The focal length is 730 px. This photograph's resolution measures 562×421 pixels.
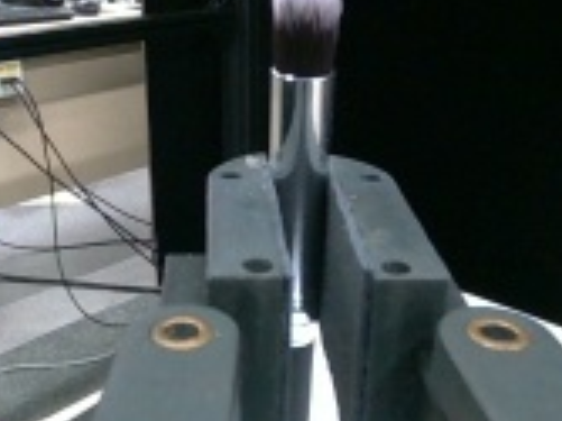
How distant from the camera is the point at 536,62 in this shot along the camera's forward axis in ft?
3.69

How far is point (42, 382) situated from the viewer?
162.1 cm

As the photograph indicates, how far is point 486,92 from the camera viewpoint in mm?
1192

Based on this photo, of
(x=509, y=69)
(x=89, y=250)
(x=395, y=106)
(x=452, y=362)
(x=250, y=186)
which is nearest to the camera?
(x=452, y=362)

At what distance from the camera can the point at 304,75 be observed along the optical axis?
93 mm

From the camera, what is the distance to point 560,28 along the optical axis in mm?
1088

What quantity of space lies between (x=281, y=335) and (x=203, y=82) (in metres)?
1.39

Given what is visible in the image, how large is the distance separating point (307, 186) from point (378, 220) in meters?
0.01

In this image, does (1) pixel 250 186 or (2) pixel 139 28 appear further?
(2) pixel 139 28

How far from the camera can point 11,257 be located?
84.13 inches

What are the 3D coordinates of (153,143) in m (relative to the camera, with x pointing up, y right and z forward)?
(0.137, -0.260, 1.460)

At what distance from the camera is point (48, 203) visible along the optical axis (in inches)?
95.69

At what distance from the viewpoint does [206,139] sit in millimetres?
1496

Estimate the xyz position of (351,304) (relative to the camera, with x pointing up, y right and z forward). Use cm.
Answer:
(-1.1, 0.8, 8.4)

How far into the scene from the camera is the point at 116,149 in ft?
5.98

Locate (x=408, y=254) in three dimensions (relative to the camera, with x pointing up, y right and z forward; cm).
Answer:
(-0.5, 1.4, 8.2)

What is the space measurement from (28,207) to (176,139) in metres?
1.19

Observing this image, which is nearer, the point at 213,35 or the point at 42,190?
the point at 213,35

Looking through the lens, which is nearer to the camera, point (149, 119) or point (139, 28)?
point (139, 28)

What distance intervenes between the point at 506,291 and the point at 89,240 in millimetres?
1373

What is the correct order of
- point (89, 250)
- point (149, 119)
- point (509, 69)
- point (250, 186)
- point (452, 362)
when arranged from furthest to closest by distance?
point (89, 250), point (149, 119), point (509, 69), point (250, 186), point (452, 362)

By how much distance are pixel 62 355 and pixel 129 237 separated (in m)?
0.50

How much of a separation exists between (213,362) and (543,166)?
117.8 cm
